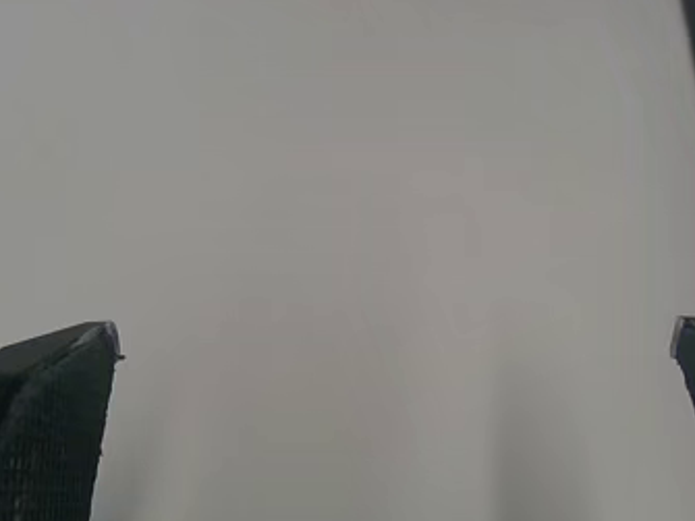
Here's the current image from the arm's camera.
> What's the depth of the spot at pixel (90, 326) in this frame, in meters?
0.097 meters
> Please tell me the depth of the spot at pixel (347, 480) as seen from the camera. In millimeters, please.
169 millimeters
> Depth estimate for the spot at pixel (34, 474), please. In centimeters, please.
7.4 centimeters
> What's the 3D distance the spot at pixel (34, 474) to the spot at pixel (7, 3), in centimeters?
28.6 centimeters
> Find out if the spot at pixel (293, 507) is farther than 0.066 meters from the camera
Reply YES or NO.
YES
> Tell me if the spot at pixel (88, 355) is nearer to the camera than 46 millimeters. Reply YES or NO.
NO
